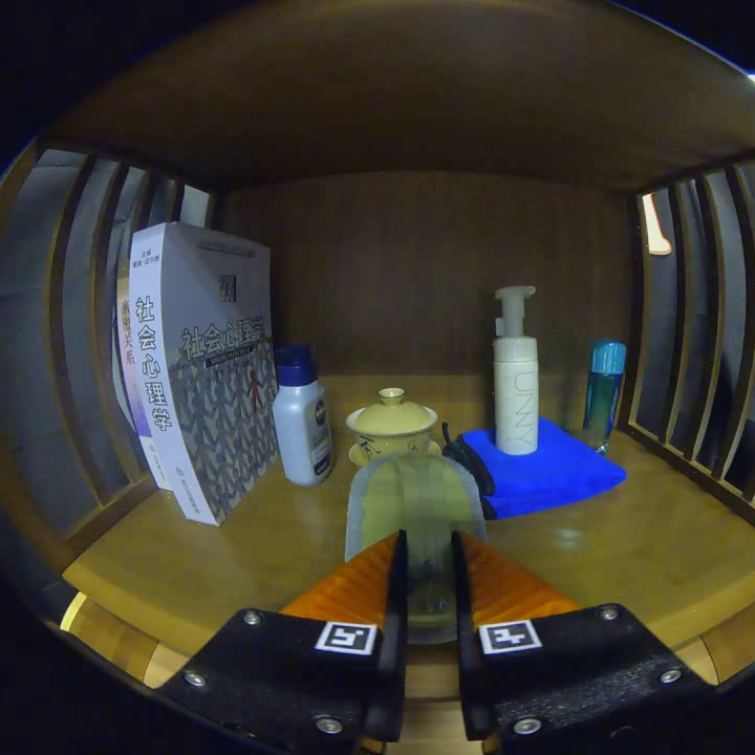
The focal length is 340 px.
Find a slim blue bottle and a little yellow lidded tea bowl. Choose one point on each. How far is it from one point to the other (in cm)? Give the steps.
Slim blue bottle: pixel (604, 393), depth ≈ 30.5 cm
Little yellow lidded tea bowl: pixel (391, 419), depth ≈ 28.7 cm
Gap in the image plane ≈ 20.5 cm
Depth gap = 30.5 − 28.7 = 1.8 cm
Total distance = √(gap in the image plane² + depth gap²) = √(20.5² + 1.8²) = 20.6 cm
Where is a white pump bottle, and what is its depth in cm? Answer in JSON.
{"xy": [516, 378], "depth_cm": 30.9}
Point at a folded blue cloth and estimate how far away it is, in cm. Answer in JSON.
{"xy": [555, 470], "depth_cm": 27.6}
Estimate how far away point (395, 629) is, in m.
0.071
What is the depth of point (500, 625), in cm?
6.4
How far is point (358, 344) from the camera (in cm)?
37.8
